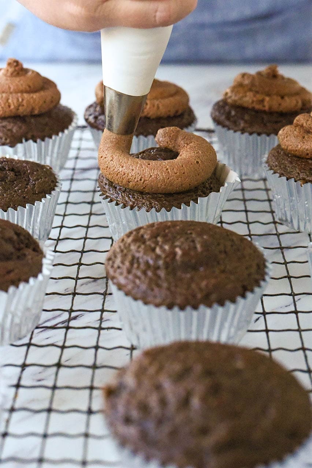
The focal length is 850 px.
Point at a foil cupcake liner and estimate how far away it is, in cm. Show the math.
Location: (188, 319)
Edges: (123, 324), (254, 312)
Apparent size = sqrt((254 - 123)^2 + (324 - 312)^2) = 132 px
Real size ≈ 5.8 cm
Distance = focal length * real size / apparent size = 850 * 5.8 / 132 = 37.3 cm
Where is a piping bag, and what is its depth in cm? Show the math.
Location: (129, 72)
Edges: (115, 132), (139, 29)
Apparent size = sqrt((139 - 115)^2 + (132 - 29)^2) = 106 px
Real size ≈ 5.0 cm
Distance = focal length * real size / apparent size = 850 * 5.0 / 106 = 40.1 cm
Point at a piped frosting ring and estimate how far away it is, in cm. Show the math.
Location: (157, 172)
Edges: (98, 162), (215, 162)
Apparent size = 215 - 98 = 117 px
Real size ≈ 6.0 cm
Distance = focal length * real size / apparent size = 850 * 6.0 / 117 = 43.6 cm
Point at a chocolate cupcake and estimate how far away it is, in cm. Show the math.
Location: (185, 282)
Edges: (111, 281), (265, 284)
Apparent size = sqrt((265 - 111)^2 + (284 - 281)^2) = 154 px
Real size ≈ 6.7 cm
Distance = focal length * real size / apparent size = 850 * 6.7 / 154 = 37.0 cm
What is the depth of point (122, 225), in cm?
45.3
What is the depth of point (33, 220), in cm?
44.7
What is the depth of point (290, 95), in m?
0.520
